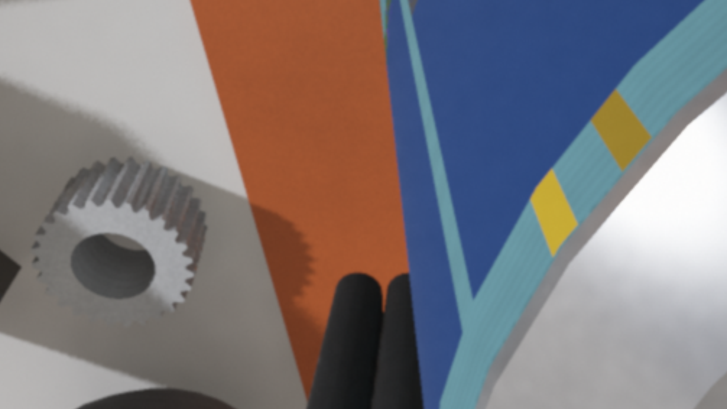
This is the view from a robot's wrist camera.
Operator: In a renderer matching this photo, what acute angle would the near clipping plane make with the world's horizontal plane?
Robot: 31°
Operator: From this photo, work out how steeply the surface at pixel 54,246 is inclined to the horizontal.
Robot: 0°
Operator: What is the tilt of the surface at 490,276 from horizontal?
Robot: 90°
